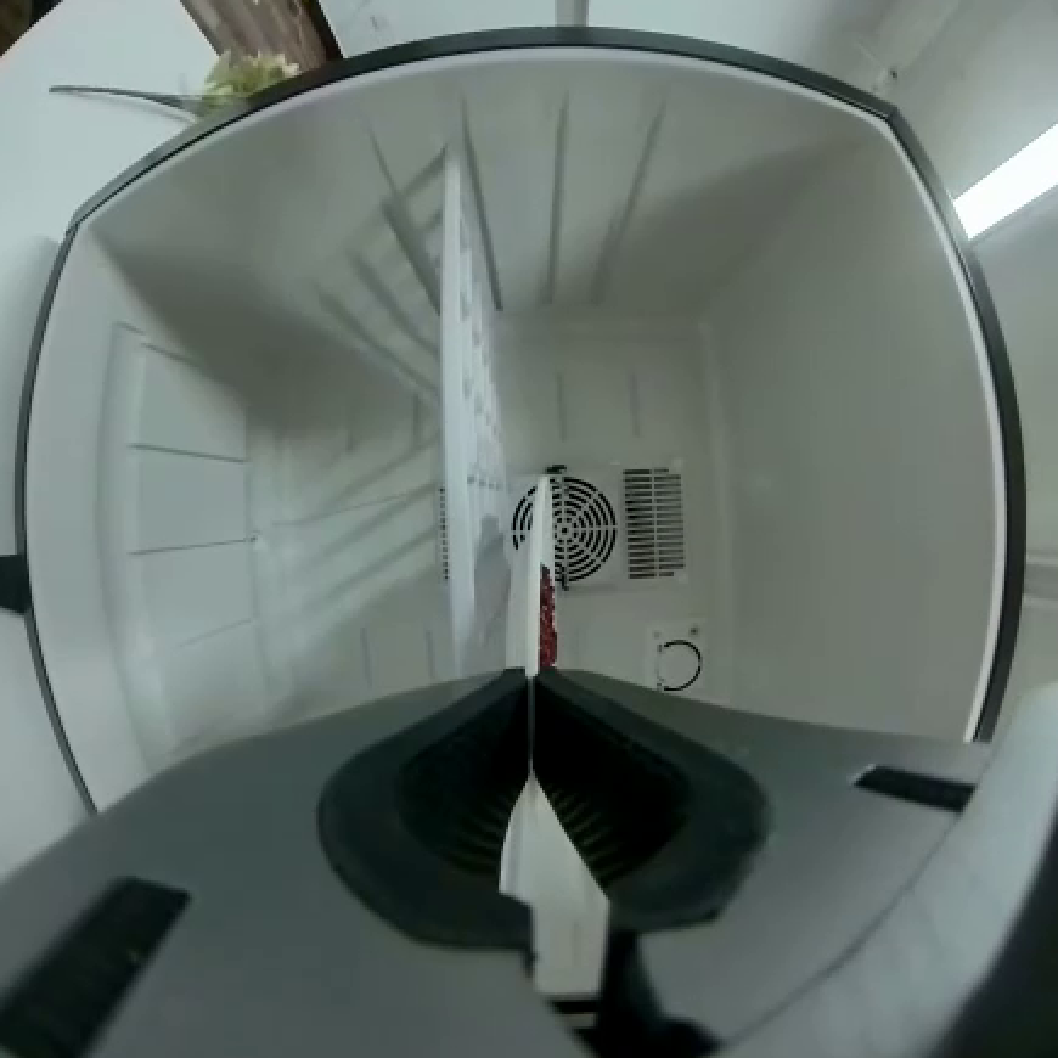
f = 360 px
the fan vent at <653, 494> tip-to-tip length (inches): 3.3
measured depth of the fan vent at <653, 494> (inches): 10.8
